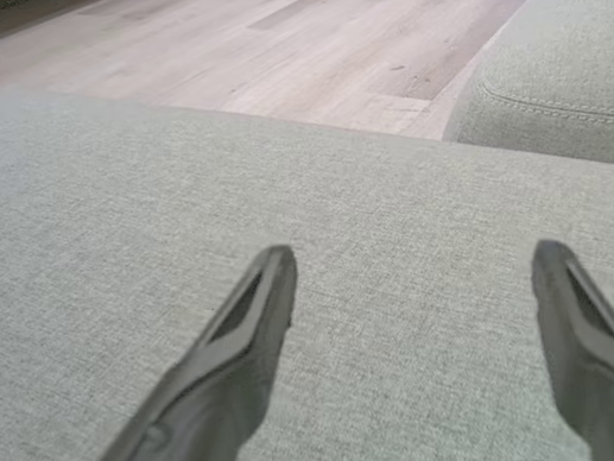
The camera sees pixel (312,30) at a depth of 5.3 feet.
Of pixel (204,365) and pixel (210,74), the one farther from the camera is pixel (210,74).
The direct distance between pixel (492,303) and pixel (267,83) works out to 4.1 feet.
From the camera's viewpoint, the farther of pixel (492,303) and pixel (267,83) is pixel (267,83).
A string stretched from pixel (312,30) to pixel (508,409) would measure 5.2 feet.
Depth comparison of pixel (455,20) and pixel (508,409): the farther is pixel (455,20).
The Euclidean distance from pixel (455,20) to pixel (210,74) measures 2.2 feet.
